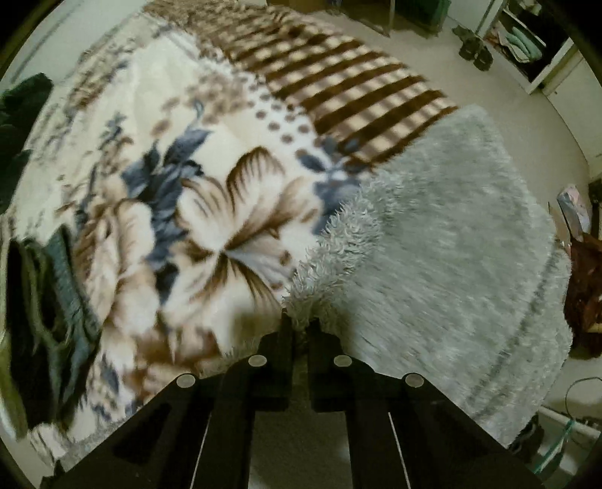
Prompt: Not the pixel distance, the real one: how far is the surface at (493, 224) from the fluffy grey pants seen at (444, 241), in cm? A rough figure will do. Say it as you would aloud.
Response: six centimetres

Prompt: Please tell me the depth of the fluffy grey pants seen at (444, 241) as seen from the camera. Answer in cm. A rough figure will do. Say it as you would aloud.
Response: fourteen centimetres

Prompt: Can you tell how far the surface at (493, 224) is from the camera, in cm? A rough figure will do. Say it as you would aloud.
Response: thirteen centimetres

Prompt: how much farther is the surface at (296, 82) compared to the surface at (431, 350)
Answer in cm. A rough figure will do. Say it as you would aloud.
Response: three centimetres

